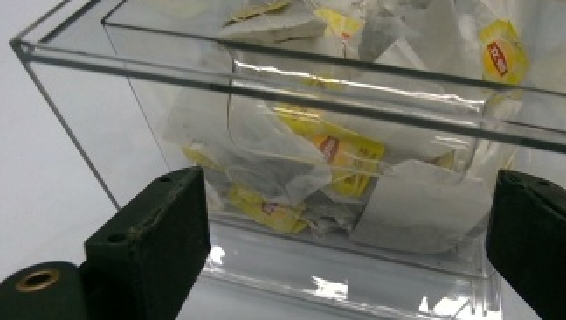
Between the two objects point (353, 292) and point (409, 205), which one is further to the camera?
point (353, 292)

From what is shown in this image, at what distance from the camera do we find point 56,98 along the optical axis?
0.10 m

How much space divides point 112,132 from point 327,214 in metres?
0.09

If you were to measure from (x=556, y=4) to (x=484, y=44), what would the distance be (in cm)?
4.1

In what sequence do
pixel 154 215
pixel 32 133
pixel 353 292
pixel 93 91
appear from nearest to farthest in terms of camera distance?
pixel 154 215
pixel 93 91
pixel 353 292
pixel 32 133

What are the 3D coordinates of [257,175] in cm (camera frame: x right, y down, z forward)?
(-0.9, 0.6, 14.7)

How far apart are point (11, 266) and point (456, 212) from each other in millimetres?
193

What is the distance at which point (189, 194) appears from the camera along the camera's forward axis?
0.300ft

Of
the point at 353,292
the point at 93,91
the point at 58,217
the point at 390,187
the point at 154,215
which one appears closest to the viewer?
the point at 154,215

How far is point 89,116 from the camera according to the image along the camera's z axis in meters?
0.11

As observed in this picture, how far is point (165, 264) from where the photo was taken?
78 mm

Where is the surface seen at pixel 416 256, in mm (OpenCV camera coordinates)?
(59, 42, 160)

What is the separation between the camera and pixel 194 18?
14.4 centimetres

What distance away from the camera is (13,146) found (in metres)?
0.23

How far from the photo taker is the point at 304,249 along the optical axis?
0.577ft

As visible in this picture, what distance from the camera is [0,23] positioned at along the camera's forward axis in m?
0.31

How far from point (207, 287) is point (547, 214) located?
0.445ft

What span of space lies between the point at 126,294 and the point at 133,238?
0.01 meters

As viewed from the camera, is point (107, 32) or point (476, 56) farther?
point (476, 56)

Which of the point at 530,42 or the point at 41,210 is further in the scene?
the point at 41,210

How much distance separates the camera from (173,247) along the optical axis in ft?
0.27

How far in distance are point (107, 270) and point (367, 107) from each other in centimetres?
5.7

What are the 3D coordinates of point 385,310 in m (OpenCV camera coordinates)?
(0.044, 0.064, 0.156)
